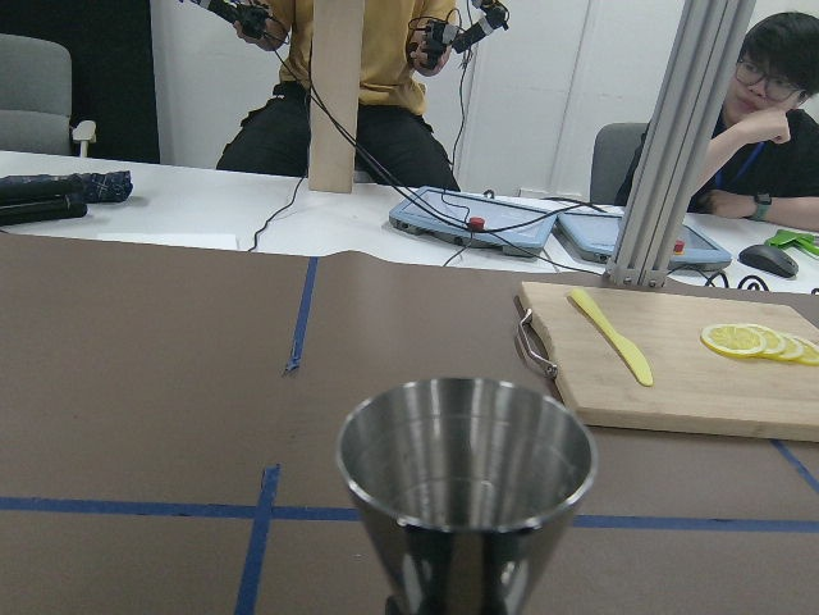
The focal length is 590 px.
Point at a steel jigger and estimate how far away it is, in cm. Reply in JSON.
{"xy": [467, 473], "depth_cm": 23.0}
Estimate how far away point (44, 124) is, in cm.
208.3
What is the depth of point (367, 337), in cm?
56.5
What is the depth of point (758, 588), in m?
0.354
